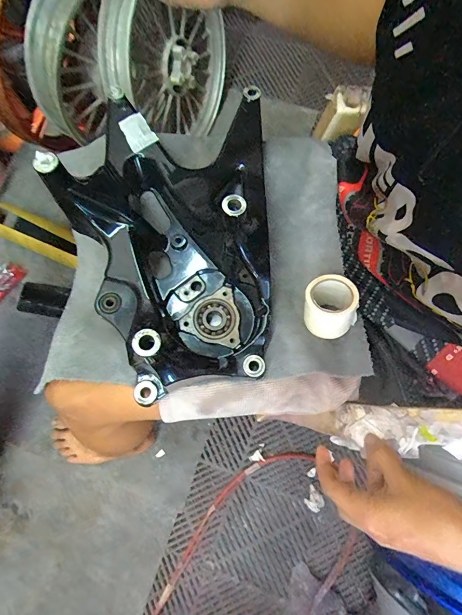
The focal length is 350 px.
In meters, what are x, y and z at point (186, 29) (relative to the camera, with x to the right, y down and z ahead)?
(-0.096, -0.592, 0.737)

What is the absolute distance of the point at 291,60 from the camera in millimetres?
935

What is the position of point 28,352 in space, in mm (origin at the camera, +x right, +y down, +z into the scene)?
(-505, 114, 866)

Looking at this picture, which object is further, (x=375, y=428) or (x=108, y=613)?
(x=108, y=613)

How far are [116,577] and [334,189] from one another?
0.871 meters

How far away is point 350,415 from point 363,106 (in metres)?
0.395

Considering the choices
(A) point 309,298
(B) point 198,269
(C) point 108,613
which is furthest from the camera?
(C) point 108,613

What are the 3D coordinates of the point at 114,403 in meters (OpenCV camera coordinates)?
(-0.124, 0.103, 0.369)

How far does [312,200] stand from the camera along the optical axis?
42.4 centimetres

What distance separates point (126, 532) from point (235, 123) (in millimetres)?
834

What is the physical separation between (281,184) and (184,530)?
2.417 feet

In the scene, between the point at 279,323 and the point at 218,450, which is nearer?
the point at 279,323

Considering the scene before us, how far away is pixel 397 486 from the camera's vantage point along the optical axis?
11.86 inches

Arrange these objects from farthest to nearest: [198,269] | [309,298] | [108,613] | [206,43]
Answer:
[206,43], [108,613], [198,269], [309,298]

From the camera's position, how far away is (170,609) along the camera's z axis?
0.727 meters

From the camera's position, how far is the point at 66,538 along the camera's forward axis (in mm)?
763

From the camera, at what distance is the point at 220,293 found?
39.8 cm

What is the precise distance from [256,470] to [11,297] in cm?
73.1

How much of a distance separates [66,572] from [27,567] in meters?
0.086

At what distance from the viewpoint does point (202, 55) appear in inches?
32.31

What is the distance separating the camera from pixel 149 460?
78.8 centimetres

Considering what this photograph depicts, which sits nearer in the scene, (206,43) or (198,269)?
(198,269)

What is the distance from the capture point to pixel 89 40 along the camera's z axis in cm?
79.0
